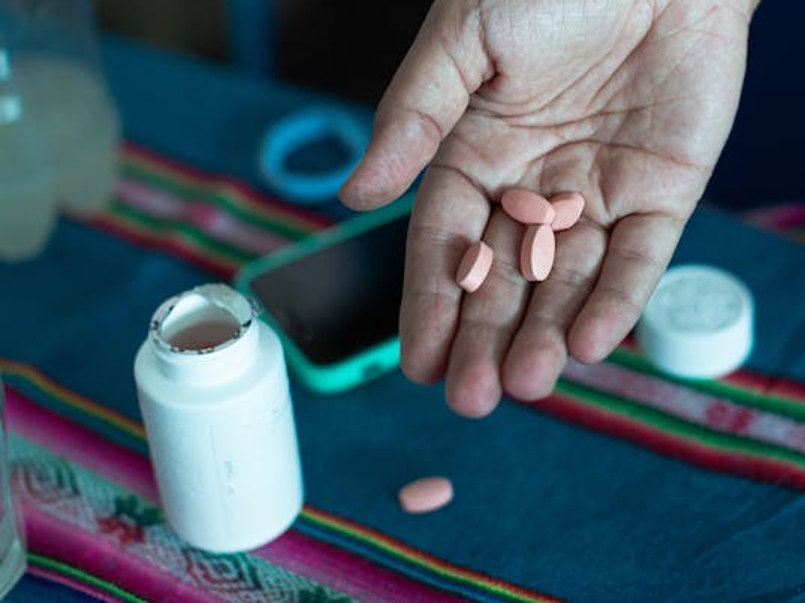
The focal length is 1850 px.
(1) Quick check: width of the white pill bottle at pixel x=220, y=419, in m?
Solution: 0.042 m
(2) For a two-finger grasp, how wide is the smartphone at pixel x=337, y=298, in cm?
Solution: 7.4 cm
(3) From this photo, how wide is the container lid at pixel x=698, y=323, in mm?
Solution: 40 mm
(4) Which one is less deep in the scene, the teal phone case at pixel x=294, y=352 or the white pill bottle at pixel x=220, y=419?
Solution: The white pill bottle
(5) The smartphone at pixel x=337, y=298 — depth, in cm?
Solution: 64.4 cm
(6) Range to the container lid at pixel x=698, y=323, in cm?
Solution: 63.3 cm
